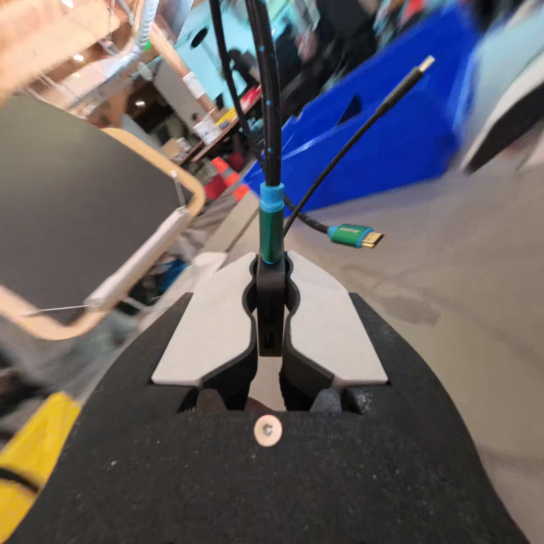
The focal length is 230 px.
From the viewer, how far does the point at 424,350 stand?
16.2 cm

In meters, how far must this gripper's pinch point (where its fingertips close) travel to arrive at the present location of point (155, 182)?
0.37

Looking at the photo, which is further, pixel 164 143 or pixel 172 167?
pixel 164 143

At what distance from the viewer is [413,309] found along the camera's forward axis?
0.606 feet

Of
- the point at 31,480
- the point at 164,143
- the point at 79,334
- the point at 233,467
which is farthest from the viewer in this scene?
the point at 164,143

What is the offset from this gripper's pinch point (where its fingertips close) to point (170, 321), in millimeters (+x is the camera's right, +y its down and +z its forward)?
(-35, 27, -62)

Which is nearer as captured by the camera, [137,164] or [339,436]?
[339,436]

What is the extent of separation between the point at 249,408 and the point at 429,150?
311 mm

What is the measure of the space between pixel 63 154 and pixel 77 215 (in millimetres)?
133

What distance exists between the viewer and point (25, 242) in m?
0.34

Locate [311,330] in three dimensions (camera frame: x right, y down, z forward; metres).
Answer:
(0.013, 0.020, 0.077)

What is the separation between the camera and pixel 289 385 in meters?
0.21

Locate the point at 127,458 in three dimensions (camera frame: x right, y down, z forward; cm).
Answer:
(-2.8, 3.7, 4.5)

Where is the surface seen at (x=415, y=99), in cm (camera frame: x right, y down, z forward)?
(12.6, -15.2, 20.1)

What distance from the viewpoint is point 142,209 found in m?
0.39

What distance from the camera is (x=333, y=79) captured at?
3.54 meters

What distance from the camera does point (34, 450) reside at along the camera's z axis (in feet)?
0.82

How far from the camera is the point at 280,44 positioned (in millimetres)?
2244

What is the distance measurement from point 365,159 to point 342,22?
6.466 feet

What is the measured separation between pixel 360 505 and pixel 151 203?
17.73 inches

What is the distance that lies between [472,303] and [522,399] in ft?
0.20

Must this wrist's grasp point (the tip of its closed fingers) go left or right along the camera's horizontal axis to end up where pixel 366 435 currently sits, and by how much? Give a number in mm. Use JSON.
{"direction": "right", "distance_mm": 21}

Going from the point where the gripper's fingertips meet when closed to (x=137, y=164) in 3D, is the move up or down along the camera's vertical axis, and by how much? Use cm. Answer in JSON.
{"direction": "up", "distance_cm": 18.5}

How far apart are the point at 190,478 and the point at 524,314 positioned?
0.653 feet

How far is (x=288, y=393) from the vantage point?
0.666 feet

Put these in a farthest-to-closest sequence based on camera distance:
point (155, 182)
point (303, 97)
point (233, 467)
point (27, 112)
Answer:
point (303, 97) > point (27, 112) > point (155, 182) > point (233, 467)

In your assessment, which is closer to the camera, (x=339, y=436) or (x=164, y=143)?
(x=339, y=436)
